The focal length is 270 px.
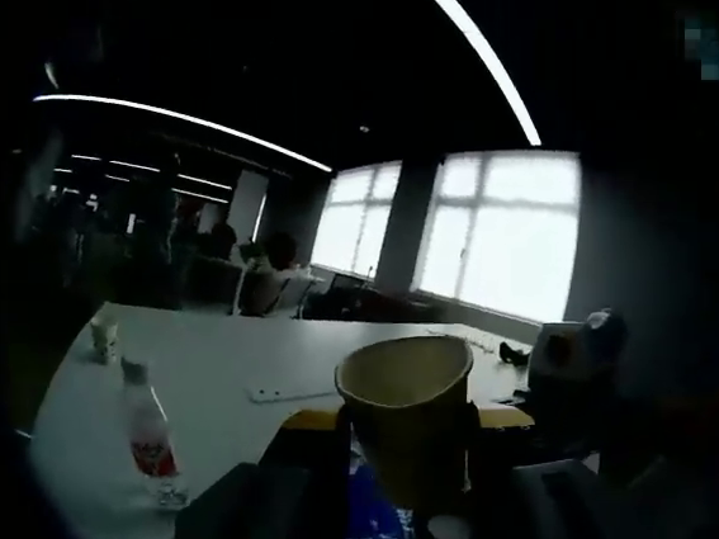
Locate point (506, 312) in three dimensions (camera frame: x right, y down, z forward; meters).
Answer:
(1.377, 0.394, 2.236)

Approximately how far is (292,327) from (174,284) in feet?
3.67

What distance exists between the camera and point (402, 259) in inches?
127.74

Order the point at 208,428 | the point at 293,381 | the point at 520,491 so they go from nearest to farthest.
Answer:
the point at 520,491, the point at 208,428, the point at 293,381

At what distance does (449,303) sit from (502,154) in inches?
71.25

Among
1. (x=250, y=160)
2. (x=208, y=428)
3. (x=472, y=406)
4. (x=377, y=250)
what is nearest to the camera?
(x=472, y=406)

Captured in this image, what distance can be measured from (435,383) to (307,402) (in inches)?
17.01

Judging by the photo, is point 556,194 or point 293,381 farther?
point 556,194

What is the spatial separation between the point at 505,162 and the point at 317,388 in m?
2.93

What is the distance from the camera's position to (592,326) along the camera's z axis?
0.15 metres

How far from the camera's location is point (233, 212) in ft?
16.65

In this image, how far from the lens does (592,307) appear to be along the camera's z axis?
62.26 inches

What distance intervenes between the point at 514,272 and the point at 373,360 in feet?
8.41

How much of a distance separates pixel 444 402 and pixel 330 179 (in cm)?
508.8

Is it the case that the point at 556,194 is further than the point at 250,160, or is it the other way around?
the point at 250,160

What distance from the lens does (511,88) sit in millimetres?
1475

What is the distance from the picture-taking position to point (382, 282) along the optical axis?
3.43 m

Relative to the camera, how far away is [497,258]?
2.40 metres

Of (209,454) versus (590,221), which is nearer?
(209,454)

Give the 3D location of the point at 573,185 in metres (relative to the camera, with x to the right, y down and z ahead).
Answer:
(1.986, -0.865, 1.869)

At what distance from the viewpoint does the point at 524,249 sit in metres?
2.20

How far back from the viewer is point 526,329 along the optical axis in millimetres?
2022

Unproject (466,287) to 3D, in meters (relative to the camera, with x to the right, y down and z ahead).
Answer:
(1.093, 0.175, 2.613)
